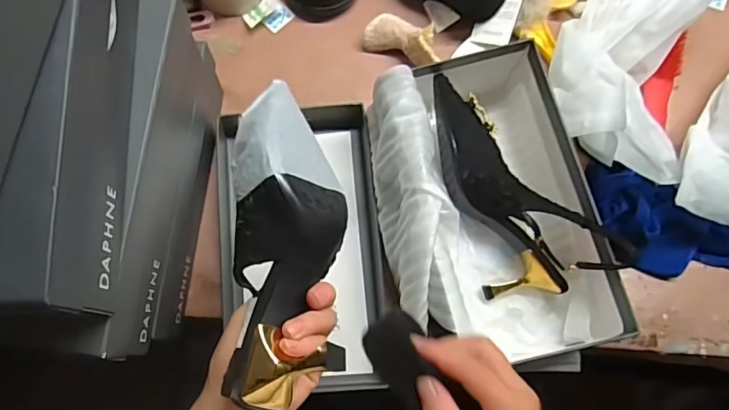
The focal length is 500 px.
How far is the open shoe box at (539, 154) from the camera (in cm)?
49.9
